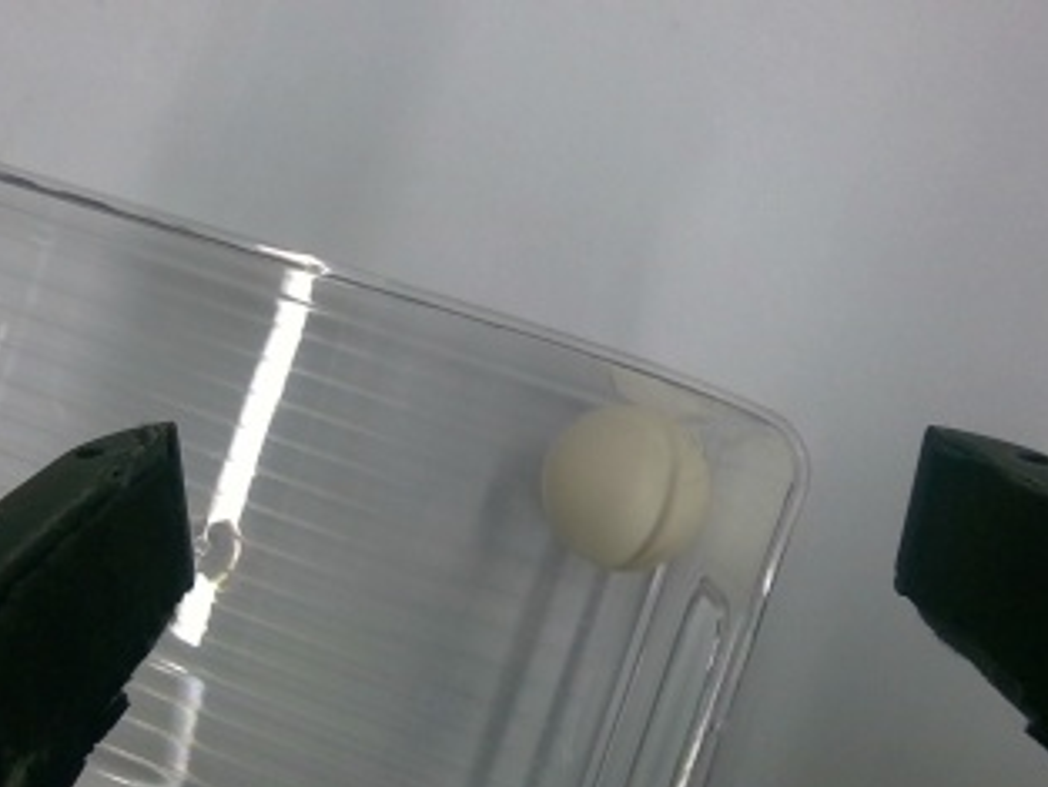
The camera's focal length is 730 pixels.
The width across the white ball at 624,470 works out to 4 centimeters.
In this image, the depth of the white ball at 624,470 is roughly 17 centimeters.
